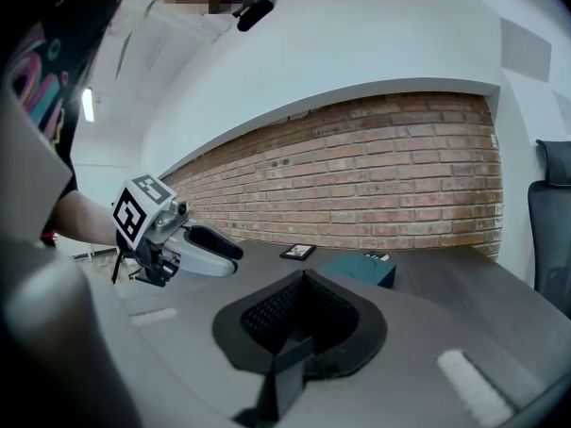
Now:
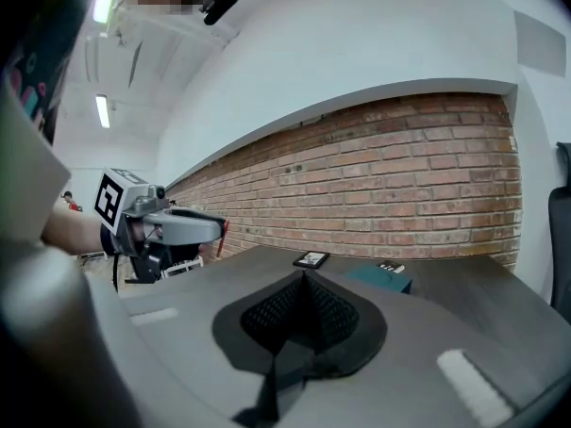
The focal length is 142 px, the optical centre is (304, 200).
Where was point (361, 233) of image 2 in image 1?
[347, 225]
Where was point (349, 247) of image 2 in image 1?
[335, 239]
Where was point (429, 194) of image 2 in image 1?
[412, 187]
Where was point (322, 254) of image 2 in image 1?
[308, 246]
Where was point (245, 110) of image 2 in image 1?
[233, 104]
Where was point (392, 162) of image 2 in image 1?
[375, 157]
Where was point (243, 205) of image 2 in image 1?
[230, 199]
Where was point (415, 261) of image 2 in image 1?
[399, 251]
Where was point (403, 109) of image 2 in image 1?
[388, 107]
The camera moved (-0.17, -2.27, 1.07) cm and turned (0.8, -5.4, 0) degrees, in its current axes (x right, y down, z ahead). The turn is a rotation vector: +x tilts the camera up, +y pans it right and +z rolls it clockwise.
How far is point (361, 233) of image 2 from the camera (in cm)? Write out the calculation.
In image 1: (347, 225)
Lens distortion: small
Without the rotation = (347, 225) rotated by (-0.8, 5.4, 0) degrees = (362, 228)
Disparity in y = 228 - 233 = -5 px, too small to triangulate
Estimated depth ≈ 57.7 cm
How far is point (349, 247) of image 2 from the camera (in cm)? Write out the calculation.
In image 1: (335, 239)
Lens distortion: small
Without the rotation = (335, 239) rotated by (-0.8, 5.4, 0) degrees = (350, 242)
Disparity in y = 242 - 247 = -5 px, too small to triangulate
Estimated depth ≈ 60.3 cm
